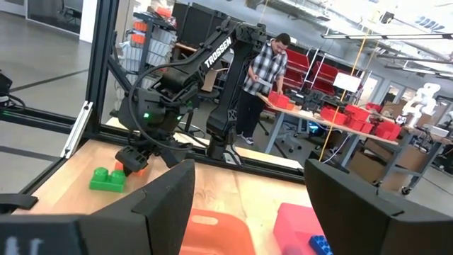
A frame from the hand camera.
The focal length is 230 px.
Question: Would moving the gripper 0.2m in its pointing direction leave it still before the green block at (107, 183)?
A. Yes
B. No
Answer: A

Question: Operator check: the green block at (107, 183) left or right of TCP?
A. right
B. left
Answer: B

